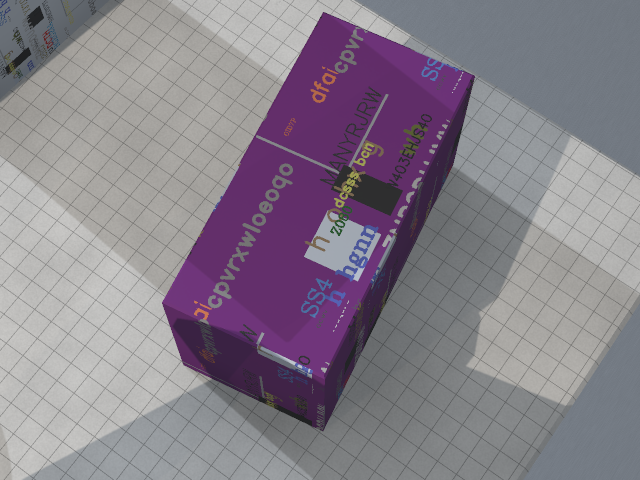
[request] What depth would a depth sensor at the camera report for point column 630, row 474? (in meters)
[reply] 1.396 meters
[request] How much distance separates the camera from point column 275, row 264? (in meters)
[reply] 0.427 meters
[request] I want to know how far point column 251, row 463 is from the camera. (in meters)
[reply] 0.481 meters
[request] how far is it the box near column 319, row 220 to point column 630, row 474
(in meters)
[reply] 1.054 meters
[request] Distance of point column 461, row 252 from the lens? (in meters)
[reply] 0.511 meters
